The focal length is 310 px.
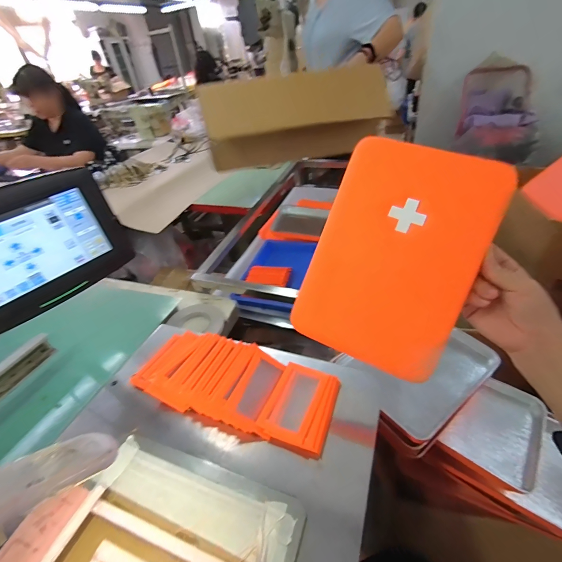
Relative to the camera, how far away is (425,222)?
342mm

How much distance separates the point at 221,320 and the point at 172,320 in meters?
0.109

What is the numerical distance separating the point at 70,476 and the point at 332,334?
262mm

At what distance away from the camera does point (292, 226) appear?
3.289 ft

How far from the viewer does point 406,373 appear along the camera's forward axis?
0.345m

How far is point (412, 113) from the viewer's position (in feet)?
6.713

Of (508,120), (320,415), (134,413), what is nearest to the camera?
(320,415)

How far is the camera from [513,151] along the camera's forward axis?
120.7 cm

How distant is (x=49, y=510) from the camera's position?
1.104ft

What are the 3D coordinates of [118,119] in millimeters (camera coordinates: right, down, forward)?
(-1148, -1138, 2197)

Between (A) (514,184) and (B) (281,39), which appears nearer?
(A) (514,184)

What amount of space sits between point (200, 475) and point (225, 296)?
1.630 feet

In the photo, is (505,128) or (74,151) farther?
(74,151)

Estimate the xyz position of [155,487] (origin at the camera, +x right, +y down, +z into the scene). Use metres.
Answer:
(-0.142, 0.235, 0.353)

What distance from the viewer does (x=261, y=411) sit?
39.8cm

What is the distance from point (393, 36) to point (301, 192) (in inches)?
24.13

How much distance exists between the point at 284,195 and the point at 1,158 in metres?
1.417

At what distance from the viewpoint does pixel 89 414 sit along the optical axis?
653mm

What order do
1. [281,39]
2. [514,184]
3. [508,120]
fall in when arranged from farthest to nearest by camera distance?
1. [281,39]
2. [508,120]
3. [514,184]

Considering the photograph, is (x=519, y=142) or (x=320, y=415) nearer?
(x=320, y=415)

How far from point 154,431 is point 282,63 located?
160.2 centimetres

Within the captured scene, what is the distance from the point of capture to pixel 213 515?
0.325 metres

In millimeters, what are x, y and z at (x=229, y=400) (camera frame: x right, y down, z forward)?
(-65, 153, 397)
